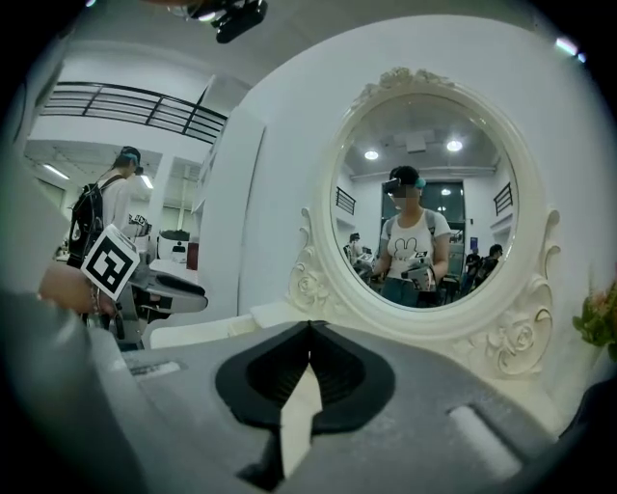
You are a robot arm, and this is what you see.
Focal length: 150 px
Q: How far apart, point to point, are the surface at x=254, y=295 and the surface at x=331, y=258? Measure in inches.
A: My estimate is 21.1 in.
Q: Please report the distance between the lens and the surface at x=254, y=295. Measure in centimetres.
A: Roughly 71.1 cm.
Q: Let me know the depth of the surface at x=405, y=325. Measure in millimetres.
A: It's about 228 mm away.
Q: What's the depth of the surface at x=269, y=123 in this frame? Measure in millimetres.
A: I'd say 821 mm.
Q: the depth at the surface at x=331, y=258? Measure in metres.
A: Its depth is about 0.361 m.
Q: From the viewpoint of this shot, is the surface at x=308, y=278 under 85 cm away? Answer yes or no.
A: Yes.
